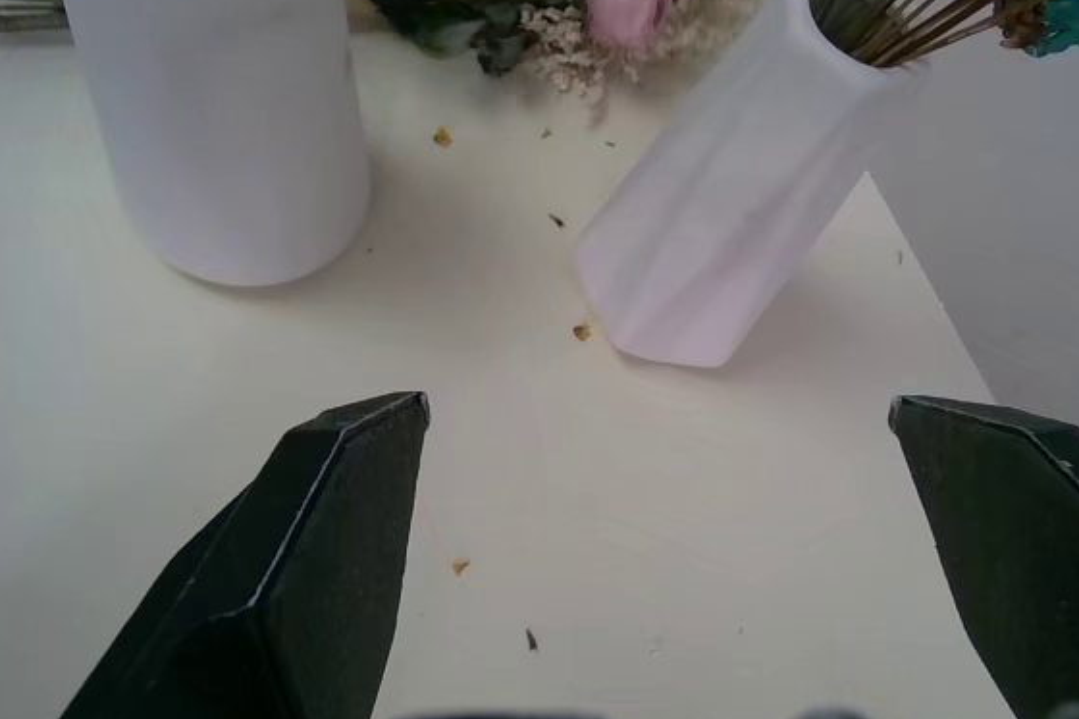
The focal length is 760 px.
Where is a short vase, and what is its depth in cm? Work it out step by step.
Position in the image: (207, 74)
Edge pixels: (90, 89), (352, 59)
Span in the image = sqrt((352 - 90)^2 + (89 - 59)^2) = 264 px
Real span: about 6.8 cm
Depth = focal length * real span / span in the image = 760 * 6.8 / 264 = 19.6 cm
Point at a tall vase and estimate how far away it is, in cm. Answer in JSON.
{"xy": [735, 207], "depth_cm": 22.5}
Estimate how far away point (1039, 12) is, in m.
0.17
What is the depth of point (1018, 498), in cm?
7.5
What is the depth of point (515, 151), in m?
0.33
